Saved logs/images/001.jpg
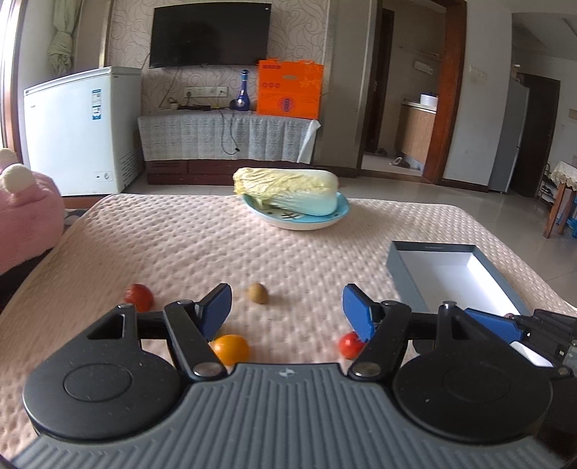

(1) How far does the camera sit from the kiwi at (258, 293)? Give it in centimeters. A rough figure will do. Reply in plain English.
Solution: Around 30 centimetres.
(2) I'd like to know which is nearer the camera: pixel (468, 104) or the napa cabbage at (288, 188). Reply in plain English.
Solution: I'd say the napa cabbage at (288, 188).
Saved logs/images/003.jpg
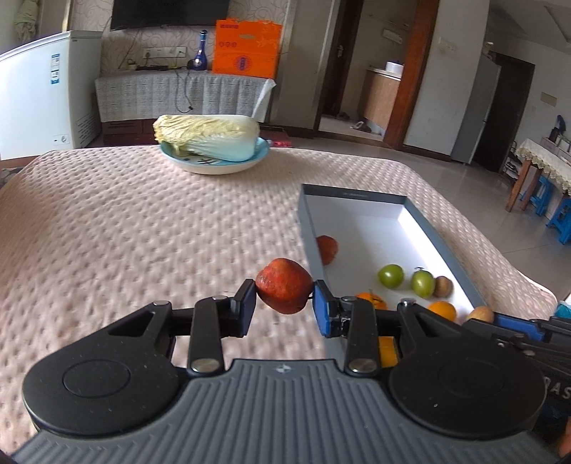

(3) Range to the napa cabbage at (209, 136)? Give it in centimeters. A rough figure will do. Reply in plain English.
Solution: Maybe 42 centimetres.
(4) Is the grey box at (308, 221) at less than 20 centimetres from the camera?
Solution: No
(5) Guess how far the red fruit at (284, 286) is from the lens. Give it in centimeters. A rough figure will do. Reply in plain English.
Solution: Maybe 14 centimetres.
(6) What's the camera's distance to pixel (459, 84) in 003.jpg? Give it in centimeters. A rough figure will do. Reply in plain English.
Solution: Around 214 centimetres.
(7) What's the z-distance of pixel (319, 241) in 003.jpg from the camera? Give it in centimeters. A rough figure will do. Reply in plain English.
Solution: Pixel (319, 241) in 003.jpg sits about 28 centimetres away.
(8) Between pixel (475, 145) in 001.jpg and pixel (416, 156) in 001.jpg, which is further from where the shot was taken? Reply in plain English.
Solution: Pixel (416, 156) in 001.jpg is the more distant one.
